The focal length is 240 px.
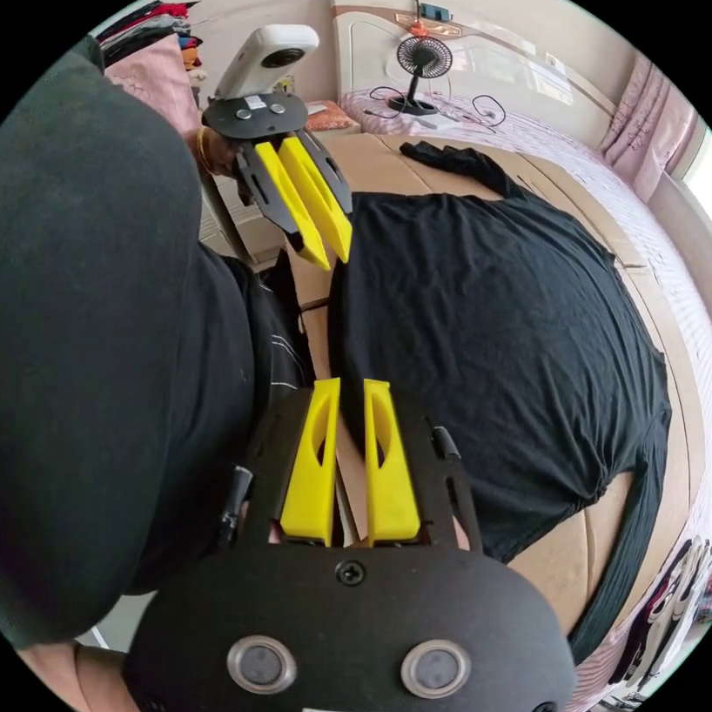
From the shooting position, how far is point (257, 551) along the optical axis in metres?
0.042

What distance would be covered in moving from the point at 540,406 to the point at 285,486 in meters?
0.285

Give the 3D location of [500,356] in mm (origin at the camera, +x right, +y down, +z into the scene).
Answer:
(165, -3, 252)

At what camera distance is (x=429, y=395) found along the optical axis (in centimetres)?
23.9

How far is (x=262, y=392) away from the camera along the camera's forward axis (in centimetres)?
20.4

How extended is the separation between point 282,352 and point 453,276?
228 millimetres

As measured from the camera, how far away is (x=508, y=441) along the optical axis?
0.707ft

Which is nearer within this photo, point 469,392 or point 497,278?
point 469,392

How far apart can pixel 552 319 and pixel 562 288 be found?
0.083 metres

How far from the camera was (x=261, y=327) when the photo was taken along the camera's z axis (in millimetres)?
229

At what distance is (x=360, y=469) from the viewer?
0.219 m

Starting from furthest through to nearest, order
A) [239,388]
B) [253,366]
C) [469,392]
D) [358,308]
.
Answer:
[358,308] → [469,392] → [253,366] → [239,388]

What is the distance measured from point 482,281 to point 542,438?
206mm

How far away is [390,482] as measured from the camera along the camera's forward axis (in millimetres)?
67

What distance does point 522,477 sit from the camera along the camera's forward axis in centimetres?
19.9

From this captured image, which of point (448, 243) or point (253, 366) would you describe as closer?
point (253, 366)

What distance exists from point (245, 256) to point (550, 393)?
1.278 m

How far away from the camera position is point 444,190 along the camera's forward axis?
15.97 inches

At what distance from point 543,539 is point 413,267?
36.8 centimetres

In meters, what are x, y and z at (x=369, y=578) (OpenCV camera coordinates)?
(0.003, 0.047, 0.038)

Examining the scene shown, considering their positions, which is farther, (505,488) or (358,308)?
(358,308)

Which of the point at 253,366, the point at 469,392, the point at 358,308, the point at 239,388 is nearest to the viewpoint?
the point at 239,388

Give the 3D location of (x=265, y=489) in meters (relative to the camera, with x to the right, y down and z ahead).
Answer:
(-0.027, 0.039, 0.062)
